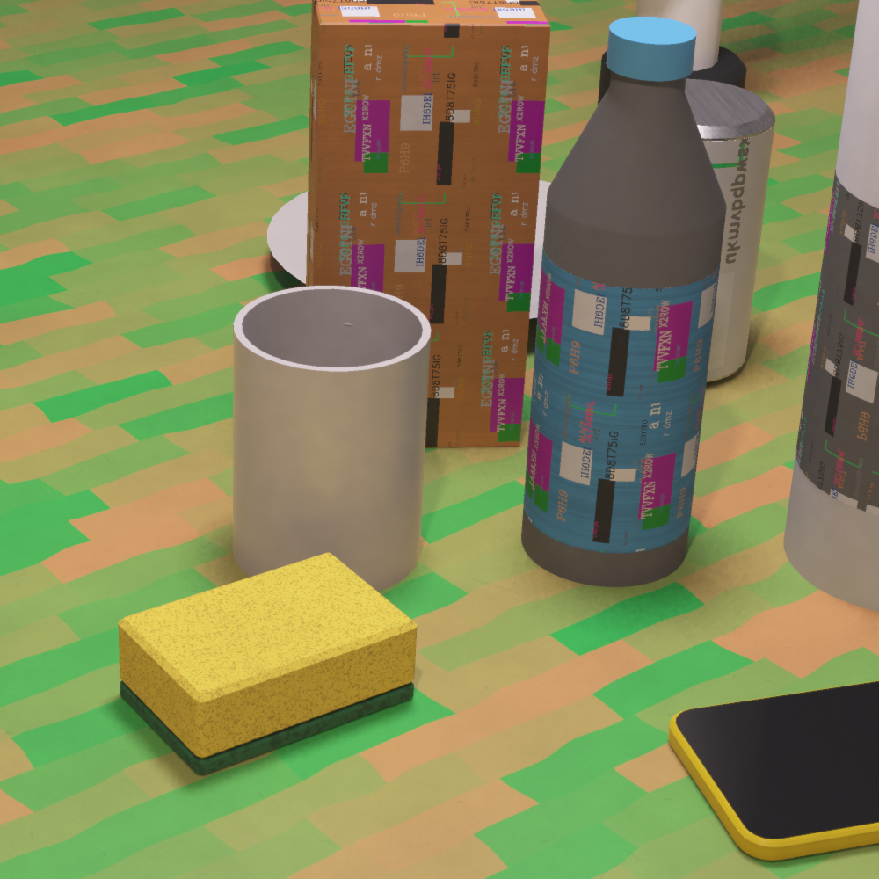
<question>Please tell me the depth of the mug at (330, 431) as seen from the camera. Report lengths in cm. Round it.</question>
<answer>About 79 centimetres</answer>
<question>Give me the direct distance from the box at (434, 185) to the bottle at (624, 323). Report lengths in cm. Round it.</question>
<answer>About 12 centimetres</answer>
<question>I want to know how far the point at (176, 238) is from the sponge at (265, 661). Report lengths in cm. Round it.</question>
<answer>About 42 centimetres</answer>
